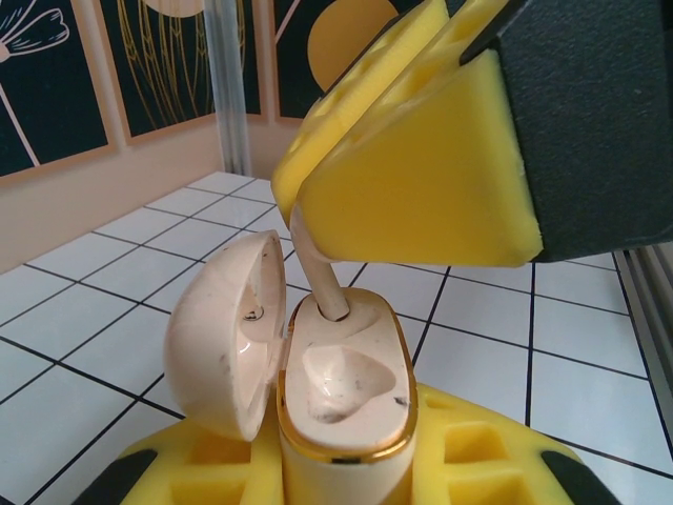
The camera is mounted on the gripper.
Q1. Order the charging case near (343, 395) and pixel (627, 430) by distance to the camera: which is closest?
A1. I'd say the charging case near (343, 395).

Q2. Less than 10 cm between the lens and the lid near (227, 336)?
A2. yes

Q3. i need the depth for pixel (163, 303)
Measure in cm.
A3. Estimated at 45.9 cm.

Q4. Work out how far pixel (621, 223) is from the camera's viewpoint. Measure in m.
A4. Close to 0.070 m.

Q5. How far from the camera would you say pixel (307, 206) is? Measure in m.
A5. It's roughly 0.075 m from the lens.

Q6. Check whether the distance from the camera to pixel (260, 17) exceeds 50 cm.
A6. yes

